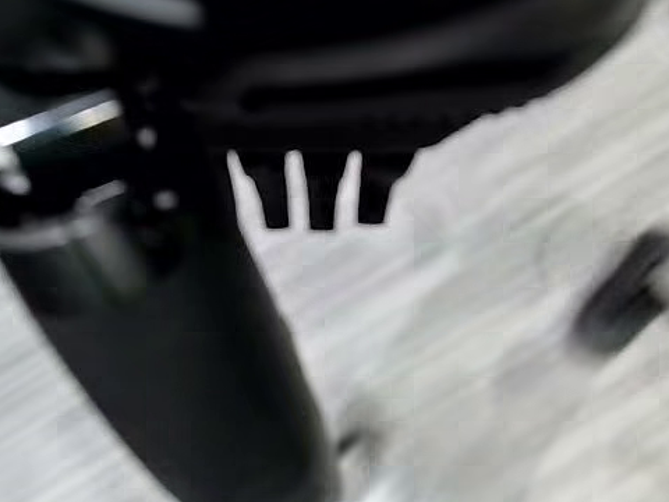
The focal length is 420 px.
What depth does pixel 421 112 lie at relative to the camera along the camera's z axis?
72 mm

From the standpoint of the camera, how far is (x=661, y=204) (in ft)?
1.83

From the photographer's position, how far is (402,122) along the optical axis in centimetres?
7.4

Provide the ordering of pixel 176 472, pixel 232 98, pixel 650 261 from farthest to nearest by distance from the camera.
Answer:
1. pixel 650 261
2. pixel 176 472
3. pixel 232 98

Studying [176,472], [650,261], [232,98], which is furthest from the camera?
[650,261]

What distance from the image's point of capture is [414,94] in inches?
2.68

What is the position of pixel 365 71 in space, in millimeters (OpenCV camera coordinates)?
(5, -27, 64)

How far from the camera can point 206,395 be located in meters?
0.09

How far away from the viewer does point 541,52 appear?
68mm

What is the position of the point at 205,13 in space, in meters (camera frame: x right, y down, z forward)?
(-0.019, -0.036, 0.062)

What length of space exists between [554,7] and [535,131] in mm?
580

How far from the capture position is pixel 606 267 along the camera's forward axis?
56.1cm

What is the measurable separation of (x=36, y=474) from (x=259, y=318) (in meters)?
0.76

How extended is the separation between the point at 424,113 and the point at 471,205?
53.9 cm

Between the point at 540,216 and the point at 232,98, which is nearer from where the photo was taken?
the point at 232,98

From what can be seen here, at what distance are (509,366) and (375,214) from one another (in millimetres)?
503

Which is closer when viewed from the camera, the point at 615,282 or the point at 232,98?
the point at 232,98

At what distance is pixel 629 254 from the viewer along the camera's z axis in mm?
557

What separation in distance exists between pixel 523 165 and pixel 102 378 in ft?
1.97

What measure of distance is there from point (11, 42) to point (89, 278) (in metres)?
0.03

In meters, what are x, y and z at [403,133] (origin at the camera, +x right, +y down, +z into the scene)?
(0.013, -0.022, 0.078)

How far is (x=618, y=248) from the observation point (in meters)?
0.56

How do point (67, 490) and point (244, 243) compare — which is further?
point (67, 490)
